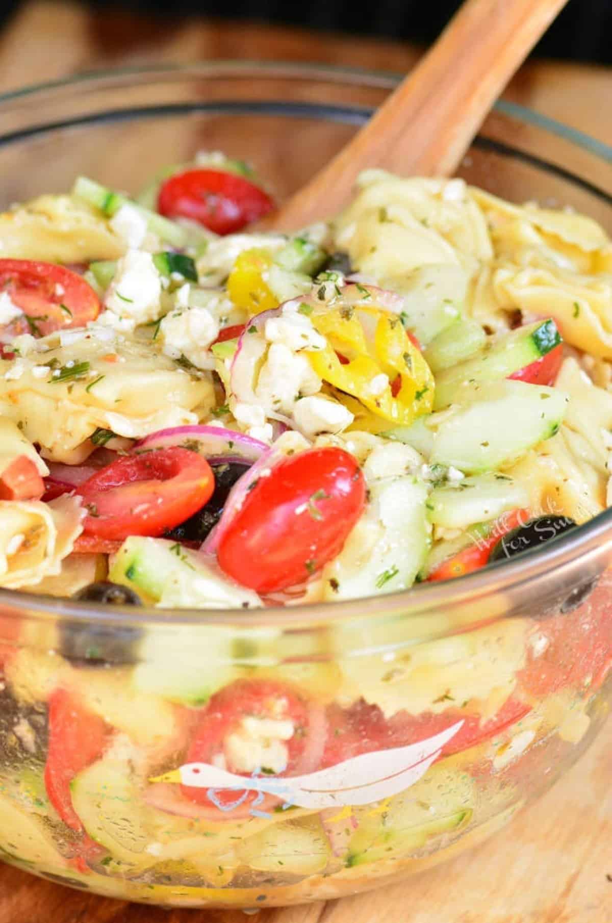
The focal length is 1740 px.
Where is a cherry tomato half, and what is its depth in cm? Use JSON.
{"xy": [294, 519], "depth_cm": 29.9}
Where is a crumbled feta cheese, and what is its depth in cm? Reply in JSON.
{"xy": [135, 288], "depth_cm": 35.6}
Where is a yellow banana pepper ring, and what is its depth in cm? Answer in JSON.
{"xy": [374, 363], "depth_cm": 33.5}
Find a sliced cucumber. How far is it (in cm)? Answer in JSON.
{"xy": [174, 576], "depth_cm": 29.6}
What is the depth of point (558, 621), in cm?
29.8
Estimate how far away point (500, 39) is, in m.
0.43
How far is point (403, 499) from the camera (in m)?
0.31
